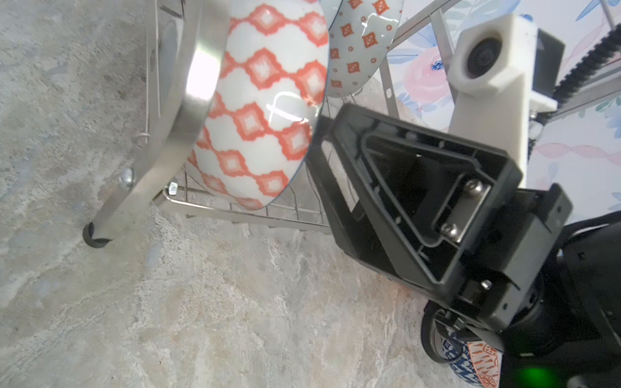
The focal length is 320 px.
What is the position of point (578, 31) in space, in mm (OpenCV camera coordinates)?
(434, -246, 622)

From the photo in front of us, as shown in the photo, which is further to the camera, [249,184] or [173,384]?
[173,384]

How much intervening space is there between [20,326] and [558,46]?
1.012 feet

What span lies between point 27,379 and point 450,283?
209mm

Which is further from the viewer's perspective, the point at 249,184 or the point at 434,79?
the point at 434,79

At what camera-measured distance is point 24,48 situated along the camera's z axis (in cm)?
18.6

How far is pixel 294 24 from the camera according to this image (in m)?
0.14

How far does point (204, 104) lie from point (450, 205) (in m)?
0.12

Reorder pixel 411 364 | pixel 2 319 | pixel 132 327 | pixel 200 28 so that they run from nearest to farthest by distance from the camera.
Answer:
pixel 200 28 < pixel 2 319 < pixel 132 327 < pixel 411 364

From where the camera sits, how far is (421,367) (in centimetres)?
44.8

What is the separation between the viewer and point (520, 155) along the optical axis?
18.3 cm

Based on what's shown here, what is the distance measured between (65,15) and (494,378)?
24.99 inches

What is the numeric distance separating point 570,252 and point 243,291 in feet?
0.69

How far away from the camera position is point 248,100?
13.7 cm

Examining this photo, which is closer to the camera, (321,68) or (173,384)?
(321,68)

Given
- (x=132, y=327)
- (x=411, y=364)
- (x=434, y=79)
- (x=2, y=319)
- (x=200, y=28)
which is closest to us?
(x=200, y=28)

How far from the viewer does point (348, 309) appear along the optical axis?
0.36 meters

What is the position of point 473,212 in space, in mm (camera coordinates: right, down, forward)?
(69, 8, 152)

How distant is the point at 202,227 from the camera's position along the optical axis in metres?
0.25

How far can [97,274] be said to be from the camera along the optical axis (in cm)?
17.8

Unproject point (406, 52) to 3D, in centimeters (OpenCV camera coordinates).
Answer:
(15.9, -22.6, 60.9)

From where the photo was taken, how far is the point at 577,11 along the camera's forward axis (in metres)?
0.59

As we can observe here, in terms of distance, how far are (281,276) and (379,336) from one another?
0.17 m
